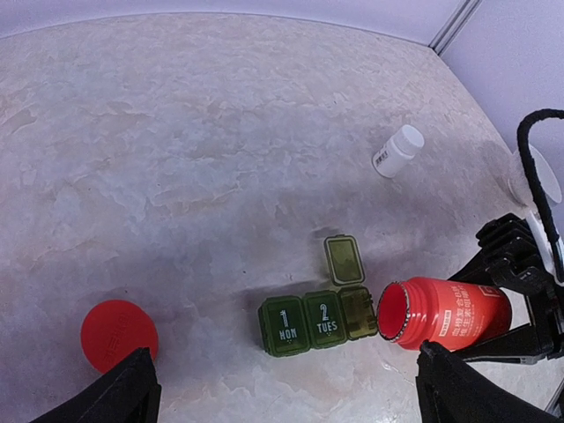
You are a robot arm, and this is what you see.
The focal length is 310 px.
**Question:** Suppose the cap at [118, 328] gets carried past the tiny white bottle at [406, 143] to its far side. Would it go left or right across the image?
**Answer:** right

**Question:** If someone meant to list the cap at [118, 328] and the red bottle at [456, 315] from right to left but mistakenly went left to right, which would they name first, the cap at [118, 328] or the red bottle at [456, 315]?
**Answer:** the cap

